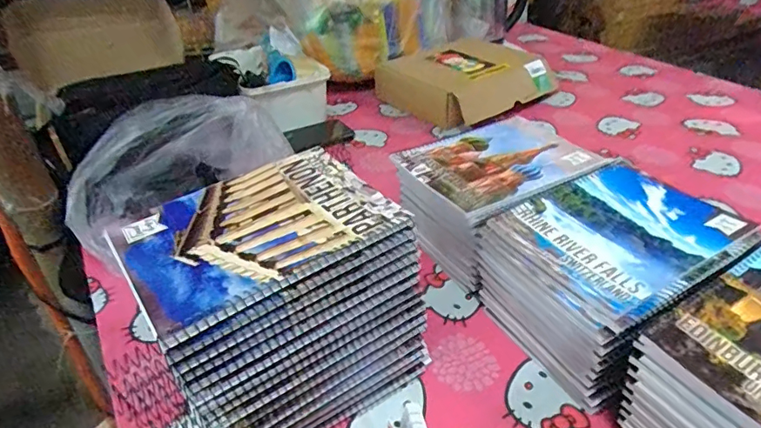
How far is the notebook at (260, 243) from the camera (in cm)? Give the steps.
Edge pixels: (156, 335), (410, 211)
Physical span ≈ 22.2 cm
Span in the image = √((410 − 156)² + (335 − 211)²) = 283 px
Focal length ≈ 500 px
Depth = focal length × physical span / span in the image = 500 × 22.2 / 283 = 39.2 cm
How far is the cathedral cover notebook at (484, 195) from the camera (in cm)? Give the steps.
Edge pixels: (423, 209), (600, 156)
Physical span ≈ 21.3 cm
Span in the image = √((600 − 423)² + (209 − 156)²) = 185 px
Depth = focal length × physical span / span in the image = 500 × 21.3 / 185 = 57.6 cm
